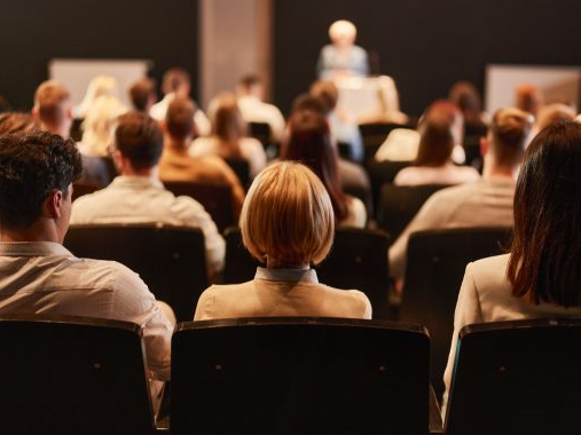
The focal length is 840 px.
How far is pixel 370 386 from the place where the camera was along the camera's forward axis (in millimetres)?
1637

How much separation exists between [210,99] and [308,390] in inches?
422

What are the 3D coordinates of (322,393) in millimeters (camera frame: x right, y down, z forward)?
(63, 344, 1638)

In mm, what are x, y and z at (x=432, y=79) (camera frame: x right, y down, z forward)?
(2098, -2039, 12328)

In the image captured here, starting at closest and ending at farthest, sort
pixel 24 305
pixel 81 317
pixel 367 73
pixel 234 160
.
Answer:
pixel 81 317 → pixel 24 305 → pixel 234 160 → pixel 367 73

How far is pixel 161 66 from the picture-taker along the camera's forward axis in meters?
12.1

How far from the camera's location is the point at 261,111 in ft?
28.8

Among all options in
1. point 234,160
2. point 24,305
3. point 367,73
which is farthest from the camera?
point 367,73

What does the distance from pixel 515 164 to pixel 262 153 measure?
3.02 meters

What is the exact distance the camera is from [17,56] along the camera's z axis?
1209 cm

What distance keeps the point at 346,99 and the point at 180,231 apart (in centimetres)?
672

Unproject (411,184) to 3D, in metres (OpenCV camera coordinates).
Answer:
(0.57, -0.15, 3.93)

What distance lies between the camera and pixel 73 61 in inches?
472

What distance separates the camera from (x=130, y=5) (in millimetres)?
11912

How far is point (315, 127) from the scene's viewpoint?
3.60 meters

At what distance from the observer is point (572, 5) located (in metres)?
11.9

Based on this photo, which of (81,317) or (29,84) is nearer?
(81,317)

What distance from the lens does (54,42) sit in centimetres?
1205

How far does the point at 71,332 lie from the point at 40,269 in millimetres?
390

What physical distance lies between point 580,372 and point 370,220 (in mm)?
3768

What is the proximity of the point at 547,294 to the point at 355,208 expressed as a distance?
1716 millimetres

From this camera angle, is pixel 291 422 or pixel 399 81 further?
pixel 399 81
